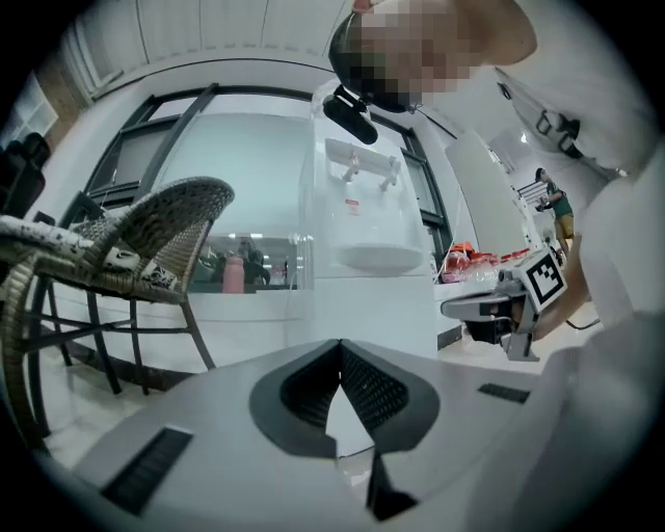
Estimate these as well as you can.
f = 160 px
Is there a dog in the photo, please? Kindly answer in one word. No
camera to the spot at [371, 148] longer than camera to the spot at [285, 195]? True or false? false
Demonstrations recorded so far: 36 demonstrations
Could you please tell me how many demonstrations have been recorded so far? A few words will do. 36 demonstrations
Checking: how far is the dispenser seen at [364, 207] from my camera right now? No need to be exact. about 356 mm
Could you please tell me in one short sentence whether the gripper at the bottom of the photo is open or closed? The gripper looks partly open, with a gap between its fingers.
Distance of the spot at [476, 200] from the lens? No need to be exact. about 1098 mm
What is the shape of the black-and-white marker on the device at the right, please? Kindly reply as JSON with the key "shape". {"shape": "square"}
